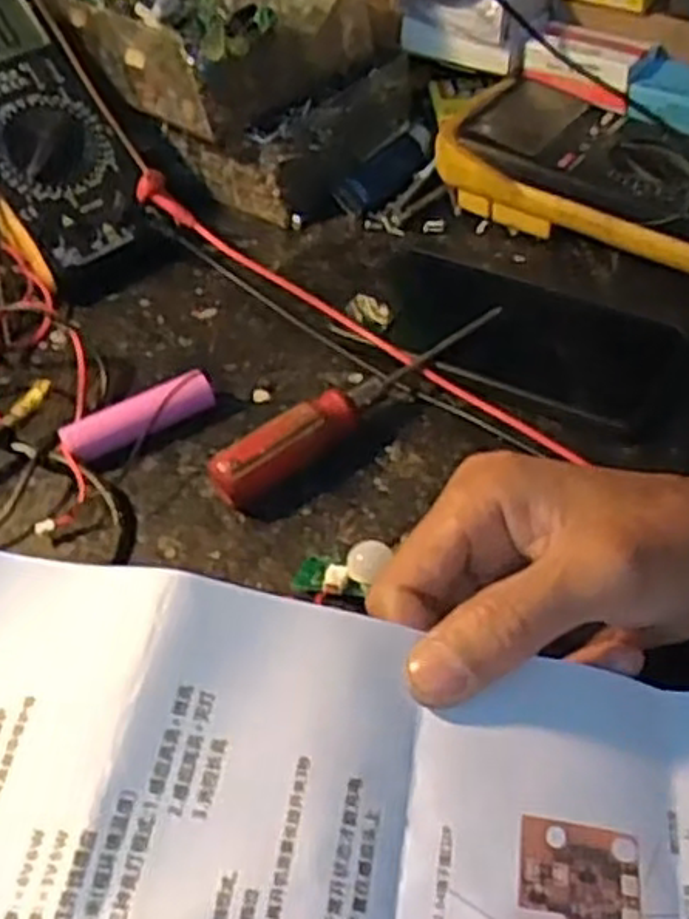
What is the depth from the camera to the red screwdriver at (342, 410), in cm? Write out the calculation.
Edges: (217, 491), (500, 311)
Physical size parallel to the image plane ≈ 14.8 cm
Size in the image = √((500 - 217)² + (491 - 311)²) = 335 px
Focal length ≈ 950 px
Distance = focal length · physical size / size in the image = 950 · 14.8 / 335 = 42.0 cm
